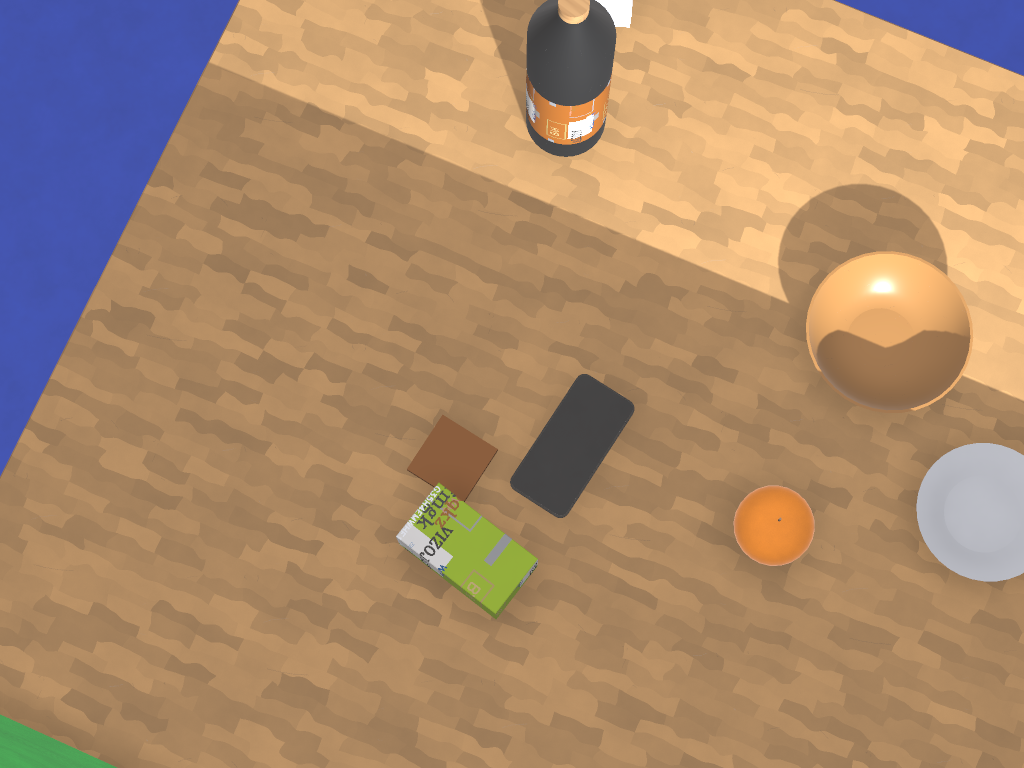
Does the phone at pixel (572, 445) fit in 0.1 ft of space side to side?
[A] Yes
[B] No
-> [B]
